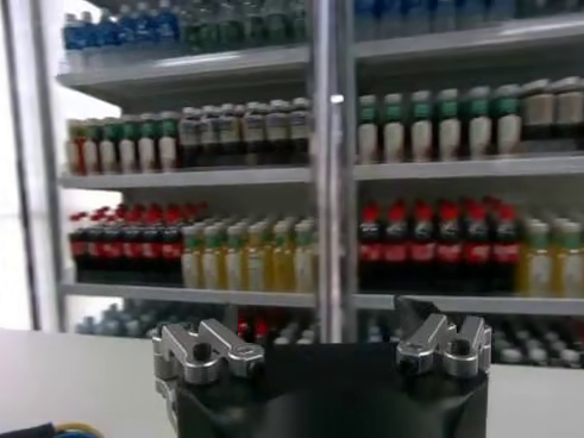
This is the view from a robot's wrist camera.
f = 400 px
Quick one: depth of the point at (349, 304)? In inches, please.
~42.5 inches
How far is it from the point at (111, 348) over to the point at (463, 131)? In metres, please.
~0.969 metres
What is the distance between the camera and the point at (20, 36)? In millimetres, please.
~2114 millimetres
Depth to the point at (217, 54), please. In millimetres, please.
~1215 millimetres
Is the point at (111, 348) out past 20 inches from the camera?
yes
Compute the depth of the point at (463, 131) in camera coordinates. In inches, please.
~41.4 inches
